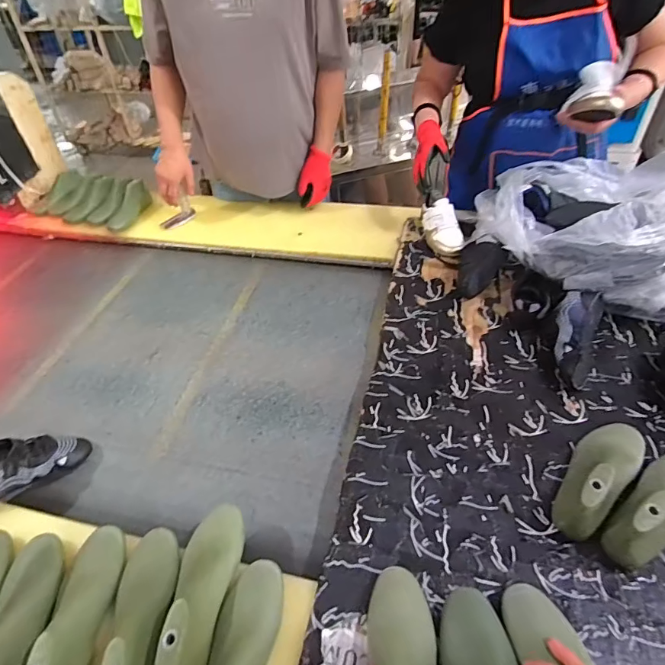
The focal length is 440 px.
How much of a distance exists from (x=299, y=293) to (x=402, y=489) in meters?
0.563

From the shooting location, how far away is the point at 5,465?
675 millimetres

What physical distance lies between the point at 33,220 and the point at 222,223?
0.587 m

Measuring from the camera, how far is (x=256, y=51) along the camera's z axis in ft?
3.323

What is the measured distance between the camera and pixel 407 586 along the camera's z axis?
560mm

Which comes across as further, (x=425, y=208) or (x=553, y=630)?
(x=425, y=208)

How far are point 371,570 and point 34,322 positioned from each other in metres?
0.984

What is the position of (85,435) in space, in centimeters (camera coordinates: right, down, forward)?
(-46.0, 18.9, 80.6)

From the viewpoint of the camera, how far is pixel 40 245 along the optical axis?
1234 mm

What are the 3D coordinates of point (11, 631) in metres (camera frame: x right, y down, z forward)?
(-0.364, 0.337, 0.502)

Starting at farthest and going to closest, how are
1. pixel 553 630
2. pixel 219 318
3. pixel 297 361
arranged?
pixel 219 318 > pixel 297 361 > pixel 553 630

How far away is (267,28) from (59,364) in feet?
2.973

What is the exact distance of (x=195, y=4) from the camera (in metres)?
0.951

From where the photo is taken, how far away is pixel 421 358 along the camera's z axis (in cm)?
85.3

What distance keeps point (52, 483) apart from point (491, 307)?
898mm

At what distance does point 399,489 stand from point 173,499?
0.361 metres

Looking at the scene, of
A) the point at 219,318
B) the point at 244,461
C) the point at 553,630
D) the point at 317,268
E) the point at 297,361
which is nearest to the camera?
the point at 553,630

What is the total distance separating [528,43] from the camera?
96.3cm

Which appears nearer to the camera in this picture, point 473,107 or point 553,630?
point 553,630

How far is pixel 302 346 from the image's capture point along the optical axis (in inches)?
37.84

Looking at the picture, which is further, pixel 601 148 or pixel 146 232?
pixel 146 232

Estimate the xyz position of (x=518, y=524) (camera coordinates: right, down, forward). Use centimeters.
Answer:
(25.9, 26.6, 64.1)

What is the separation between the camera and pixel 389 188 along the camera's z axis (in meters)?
2.135
